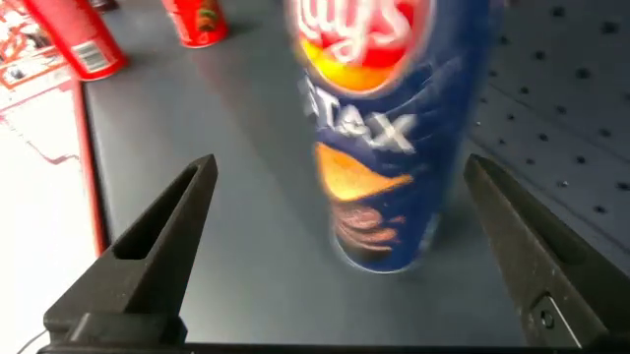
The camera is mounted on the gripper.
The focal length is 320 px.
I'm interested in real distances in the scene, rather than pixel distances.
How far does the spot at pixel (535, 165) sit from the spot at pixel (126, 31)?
55.1 cm
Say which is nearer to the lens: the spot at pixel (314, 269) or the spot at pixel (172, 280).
the spot at pixel (172, 280)
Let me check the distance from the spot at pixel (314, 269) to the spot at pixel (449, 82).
15.0 cm
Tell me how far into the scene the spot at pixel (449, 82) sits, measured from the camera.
10.0 cm
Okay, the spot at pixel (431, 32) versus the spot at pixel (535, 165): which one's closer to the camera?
the spot at pixel (431, 32)
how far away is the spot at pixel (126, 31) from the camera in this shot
48.4 cm
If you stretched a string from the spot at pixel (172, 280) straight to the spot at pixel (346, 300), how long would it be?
13.3 cm
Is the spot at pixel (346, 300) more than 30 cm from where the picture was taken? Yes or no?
no
